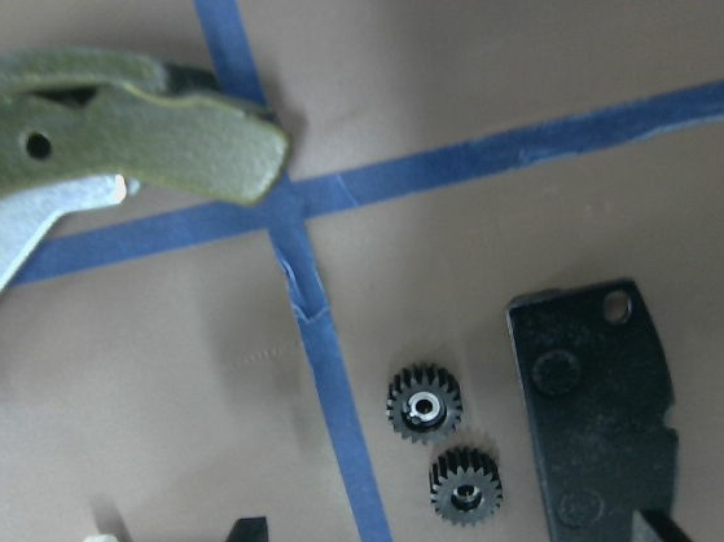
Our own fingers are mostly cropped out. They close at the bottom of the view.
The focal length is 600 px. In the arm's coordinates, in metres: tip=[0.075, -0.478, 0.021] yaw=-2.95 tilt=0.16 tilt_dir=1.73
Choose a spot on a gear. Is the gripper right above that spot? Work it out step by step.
Gear: pixel (466, 490)
Going straight down, the gripper lands at: (442, 485)
Gap right in the image: about 0.007 m
Gap up in the image: about -0.004 m
Image right, in the arm's axes = (cos(yaw), sin(yaw)) = (cos(-2.95), sin(-2.95)) = (-0.982, -0.190)
Image up, in the arm's axes = (-sin(yaw), cos(yaw)) = (0.190, -0.982)
Move = gap right * image right + gap up * image up = 0.007 * (-0.982, -0.190) + (-0.004) * (0.190, -0.982) = (-0.008, 0.003) m
Target = tip + move = (0.075, -0.478) + (-0.008, 0.003) = (0.067, -0.475) m
Distance to move = sqrt((-0.008)^2 + 0.003^2) = 0.009 m
Lined up (within 0.02 m)? 0.009 < 0.02, so yes
